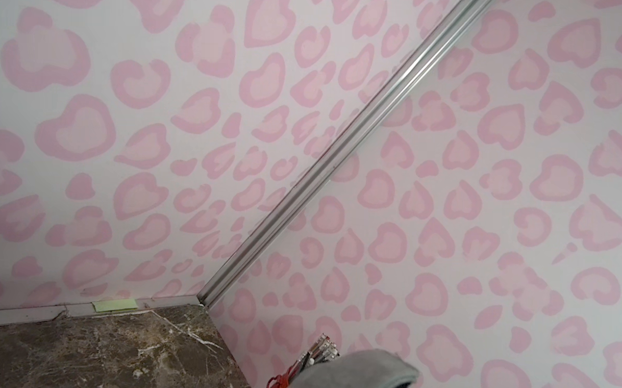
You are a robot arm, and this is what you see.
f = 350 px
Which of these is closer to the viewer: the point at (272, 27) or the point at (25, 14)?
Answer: the point at (25, 14)
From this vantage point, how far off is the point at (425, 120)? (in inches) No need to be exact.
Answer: 26 in
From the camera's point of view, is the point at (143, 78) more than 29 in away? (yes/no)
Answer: no
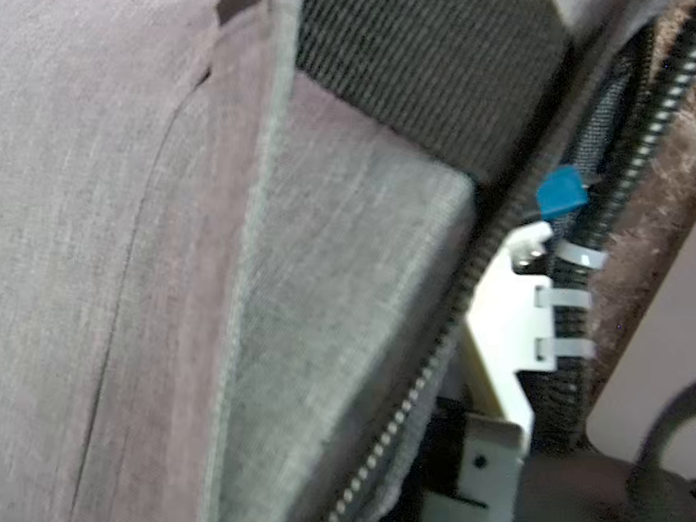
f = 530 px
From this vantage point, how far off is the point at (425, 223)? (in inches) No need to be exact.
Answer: 4 in
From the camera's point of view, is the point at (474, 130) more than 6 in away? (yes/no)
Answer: no
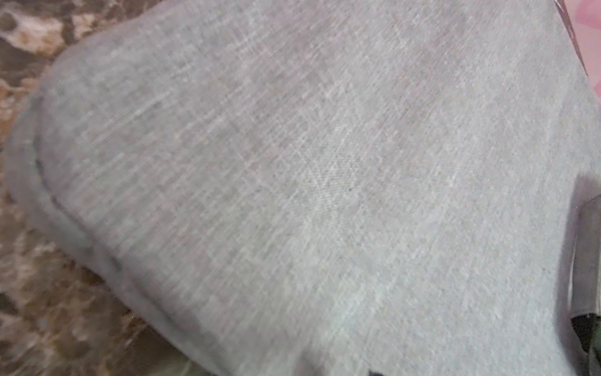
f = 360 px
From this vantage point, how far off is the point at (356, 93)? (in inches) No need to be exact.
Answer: 5 in
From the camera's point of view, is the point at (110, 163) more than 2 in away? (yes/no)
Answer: yes
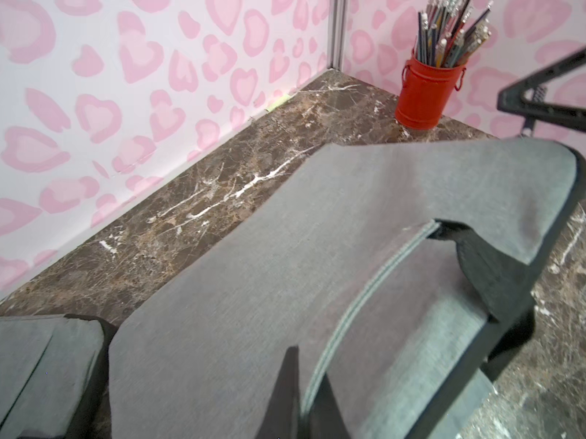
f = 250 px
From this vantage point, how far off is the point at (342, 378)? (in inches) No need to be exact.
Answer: 5 in
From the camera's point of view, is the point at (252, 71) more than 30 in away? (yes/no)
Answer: no
